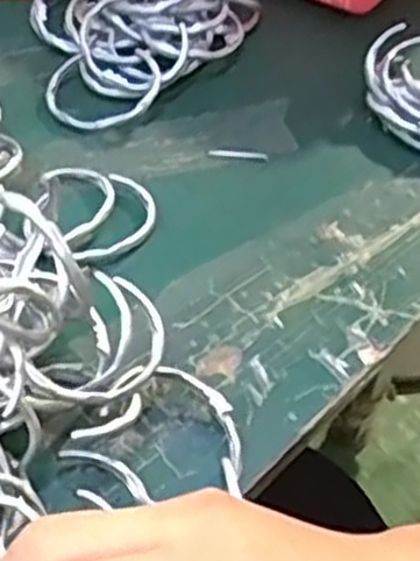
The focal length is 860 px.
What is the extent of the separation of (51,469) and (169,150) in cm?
19.8

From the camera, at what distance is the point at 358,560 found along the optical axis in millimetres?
225

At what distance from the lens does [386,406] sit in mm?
1166

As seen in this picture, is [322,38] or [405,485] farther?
[405,485]

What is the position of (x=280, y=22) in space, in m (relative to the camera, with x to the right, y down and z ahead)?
(0.044, -0.162, 0.551)

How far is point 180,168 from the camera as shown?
1.532 feet

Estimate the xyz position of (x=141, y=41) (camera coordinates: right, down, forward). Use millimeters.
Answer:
(-41, -140, 504)

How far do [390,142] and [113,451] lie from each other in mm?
239

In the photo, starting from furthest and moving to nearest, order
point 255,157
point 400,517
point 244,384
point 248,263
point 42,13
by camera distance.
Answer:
1. point 400,517
2. point 42,13
3. point 255,157
4. point 248,263
5. point 244,384

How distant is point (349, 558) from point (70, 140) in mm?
315

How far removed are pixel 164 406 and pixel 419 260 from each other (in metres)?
0.149

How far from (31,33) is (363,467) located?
76.8 cm

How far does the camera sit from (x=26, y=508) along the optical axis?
316 millimetres

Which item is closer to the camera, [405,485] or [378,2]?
[378,2]

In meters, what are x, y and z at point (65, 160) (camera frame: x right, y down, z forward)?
(-0.079, -0.066, 0.467)

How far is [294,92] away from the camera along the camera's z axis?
1.673 ft

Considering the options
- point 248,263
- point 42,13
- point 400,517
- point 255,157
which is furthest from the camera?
point 400,517

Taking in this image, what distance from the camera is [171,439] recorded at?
362 millimetres

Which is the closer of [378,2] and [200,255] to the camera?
[200,255]

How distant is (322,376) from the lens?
386 millimetres

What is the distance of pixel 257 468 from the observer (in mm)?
355

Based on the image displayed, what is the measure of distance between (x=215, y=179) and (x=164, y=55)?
89 mm

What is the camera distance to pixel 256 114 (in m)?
0.493
